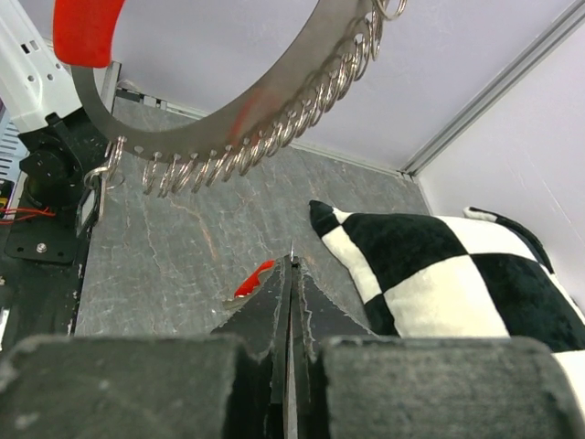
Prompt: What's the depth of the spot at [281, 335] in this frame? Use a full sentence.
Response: Measured from the camera, the spot at [281, 335] is 8.0 cm away.

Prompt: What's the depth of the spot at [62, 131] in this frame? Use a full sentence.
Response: Measured from the camera, the spot at [62, 131] is 38.9 cm away.

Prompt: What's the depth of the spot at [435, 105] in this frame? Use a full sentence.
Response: Measured from the camera, the spot at [435, 105] is 88.3 cm away.

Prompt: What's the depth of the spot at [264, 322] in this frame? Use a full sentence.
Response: Measured from the camera, the spot at [264, 322] is 8.5 cm away.

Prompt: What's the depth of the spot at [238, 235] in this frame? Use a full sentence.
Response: Measured from the camera, the spot at [238, 235] is 61.8 cm away.

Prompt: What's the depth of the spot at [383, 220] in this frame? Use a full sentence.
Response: Measured from the camera, the spot at [383, 220] is 64.8 cm away.

